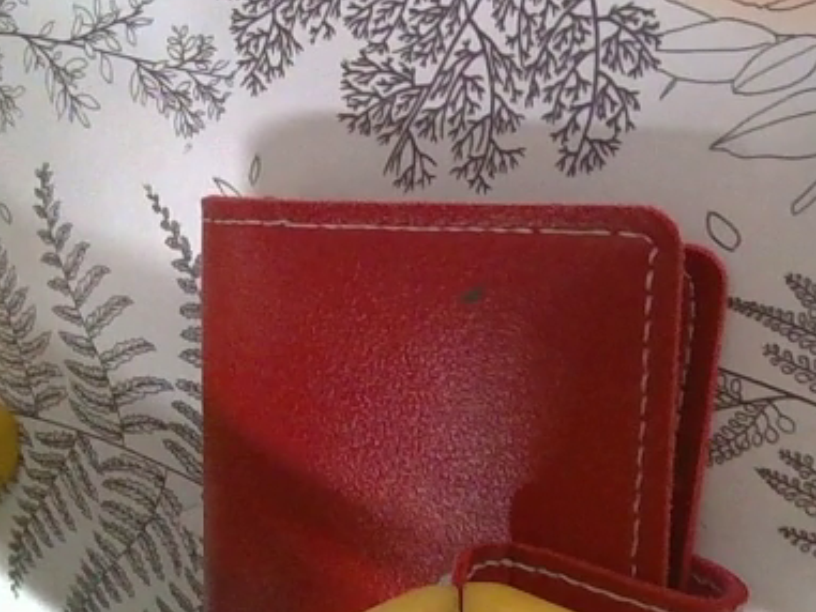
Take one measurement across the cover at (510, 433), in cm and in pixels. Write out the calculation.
Actual size ≈ 7.4 cm
Edges: (205, 438), (708, 430)
Size in pixels = √((708 − 205)² + (438 − 430)²) = 503 px
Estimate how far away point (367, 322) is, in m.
0.112
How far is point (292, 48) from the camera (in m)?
0.133
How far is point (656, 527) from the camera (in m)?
0.099
